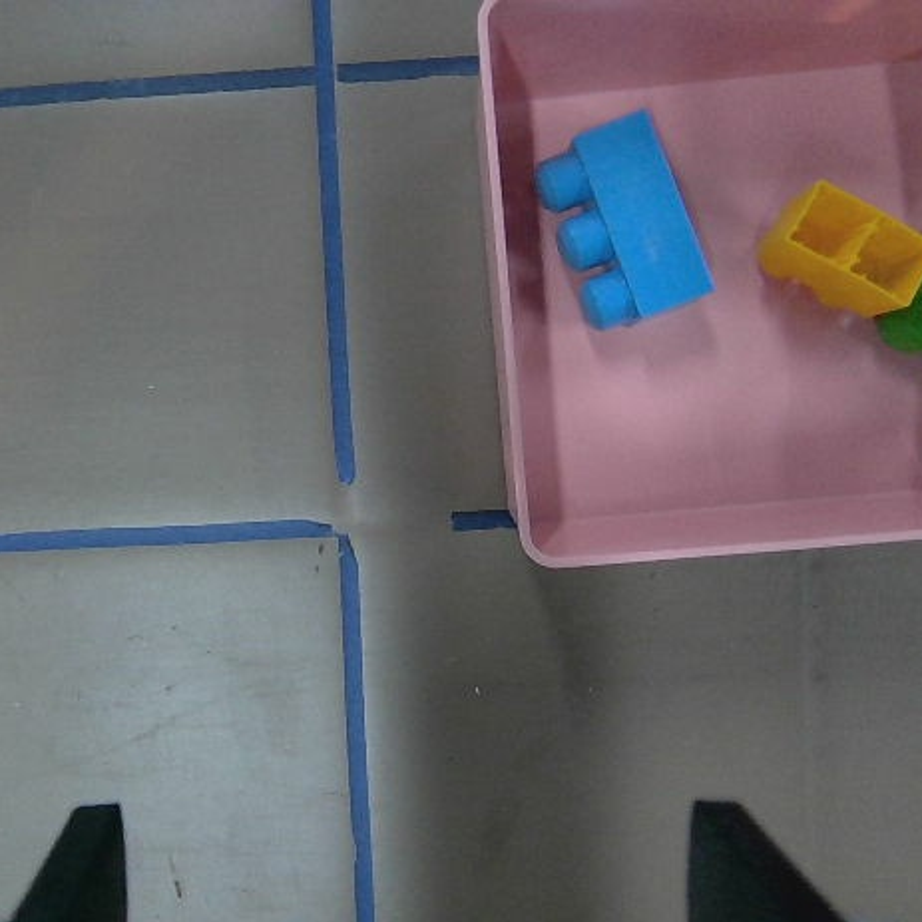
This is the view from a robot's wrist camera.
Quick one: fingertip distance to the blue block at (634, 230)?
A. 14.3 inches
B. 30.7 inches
A
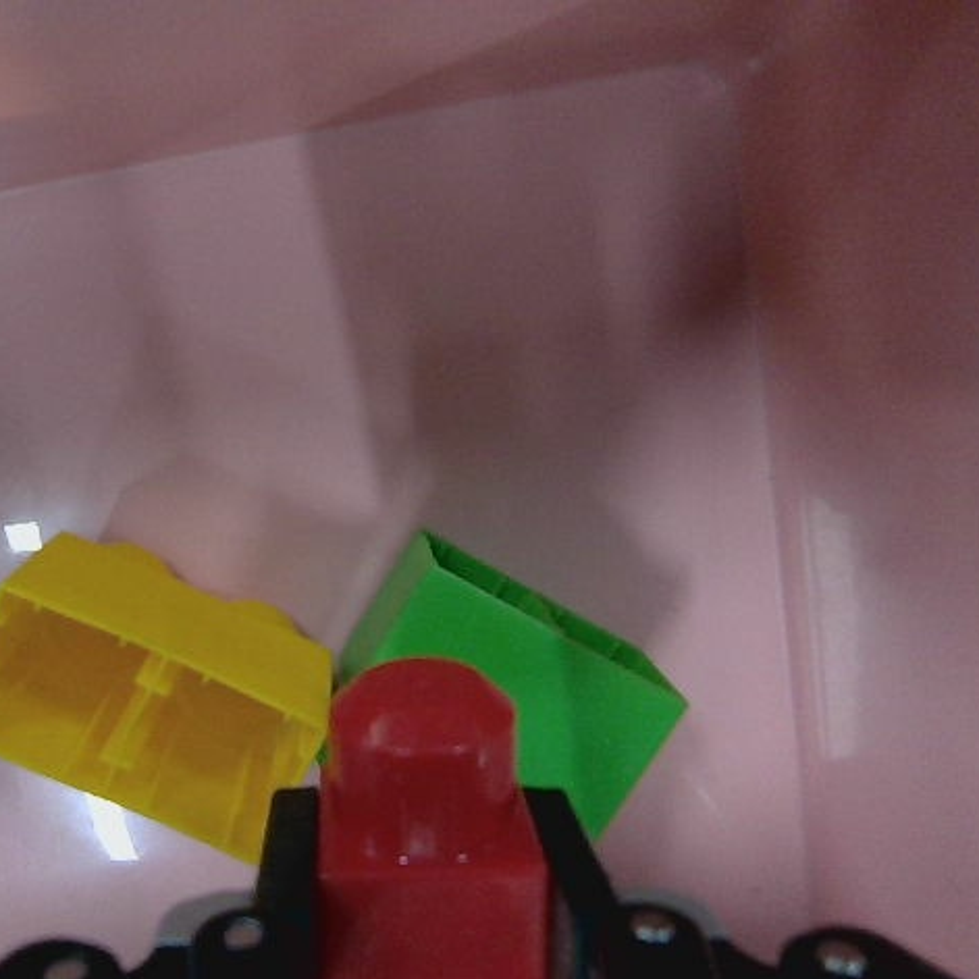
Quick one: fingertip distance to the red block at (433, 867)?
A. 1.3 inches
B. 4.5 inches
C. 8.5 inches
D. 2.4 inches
A
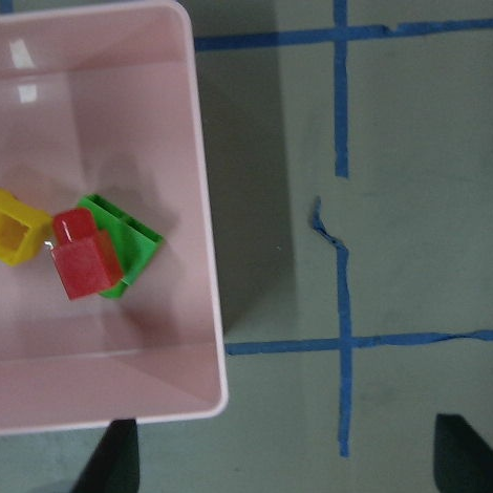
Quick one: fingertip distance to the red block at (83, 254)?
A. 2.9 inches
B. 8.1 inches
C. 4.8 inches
B
